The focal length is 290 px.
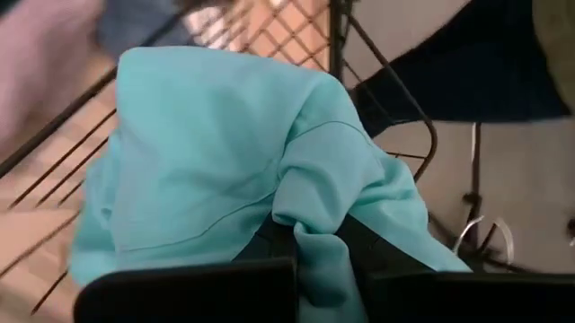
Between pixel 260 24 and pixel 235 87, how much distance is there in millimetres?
250

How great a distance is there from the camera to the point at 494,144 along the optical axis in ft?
6.282

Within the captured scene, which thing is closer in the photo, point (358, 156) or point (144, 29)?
point (358, 156)

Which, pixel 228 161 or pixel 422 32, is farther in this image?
pixel 422 32

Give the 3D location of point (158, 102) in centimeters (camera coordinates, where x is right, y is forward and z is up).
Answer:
(-5.1, 11.3, 2.4)

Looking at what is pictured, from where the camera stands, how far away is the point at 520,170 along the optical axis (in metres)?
2.019

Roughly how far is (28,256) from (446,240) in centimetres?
175.6

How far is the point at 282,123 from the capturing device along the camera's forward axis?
10.5cm

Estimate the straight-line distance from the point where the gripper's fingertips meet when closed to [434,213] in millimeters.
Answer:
1745

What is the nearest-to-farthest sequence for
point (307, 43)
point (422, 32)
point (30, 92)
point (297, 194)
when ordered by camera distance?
point (297, 194) → point (30, 92) → point (307, 43) → point (422, 32)

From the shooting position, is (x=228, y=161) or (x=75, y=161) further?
(x=75, y=161)

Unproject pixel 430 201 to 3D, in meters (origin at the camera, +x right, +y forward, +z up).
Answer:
(0.789, 1.620, -0.207)

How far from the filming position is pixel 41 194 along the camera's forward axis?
0.247 meters

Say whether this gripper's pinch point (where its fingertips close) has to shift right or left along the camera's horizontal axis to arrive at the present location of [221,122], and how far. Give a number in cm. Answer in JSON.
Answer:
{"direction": "left", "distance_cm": 3.6}

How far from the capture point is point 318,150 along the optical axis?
0.316 ft

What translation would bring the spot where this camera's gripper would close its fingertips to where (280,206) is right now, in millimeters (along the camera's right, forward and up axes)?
(-13, -24, 7)

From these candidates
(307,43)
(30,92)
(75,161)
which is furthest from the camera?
(307,43)

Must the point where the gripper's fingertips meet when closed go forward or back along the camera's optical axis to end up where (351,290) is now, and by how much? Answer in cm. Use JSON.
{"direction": "back", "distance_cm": 4.4}

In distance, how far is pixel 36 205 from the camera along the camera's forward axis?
247mm

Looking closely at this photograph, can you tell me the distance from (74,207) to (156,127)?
8.20 inches

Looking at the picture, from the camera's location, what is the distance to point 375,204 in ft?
0.332

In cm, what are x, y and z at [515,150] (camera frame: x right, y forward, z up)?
(157.0, 200.4, 10.0)

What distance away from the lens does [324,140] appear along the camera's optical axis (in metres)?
0.099

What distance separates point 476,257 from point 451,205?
0.304m

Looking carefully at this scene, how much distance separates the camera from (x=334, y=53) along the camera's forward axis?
1.178ft

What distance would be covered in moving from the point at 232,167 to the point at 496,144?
90.18 inches

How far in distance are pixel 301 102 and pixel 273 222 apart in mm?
45
